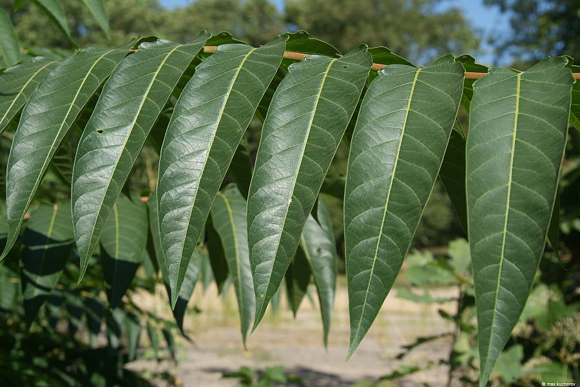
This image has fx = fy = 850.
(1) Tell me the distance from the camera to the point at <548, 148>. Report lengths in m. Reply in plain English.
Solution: 0.325 m from the camera.
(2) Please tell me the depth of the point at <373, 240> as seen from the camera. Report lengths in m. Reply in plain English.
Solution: It's roughly 0.325 m from the lens.
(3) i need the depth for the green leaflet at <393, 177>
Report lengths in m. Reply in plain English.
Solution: The depth is 0.333 m.
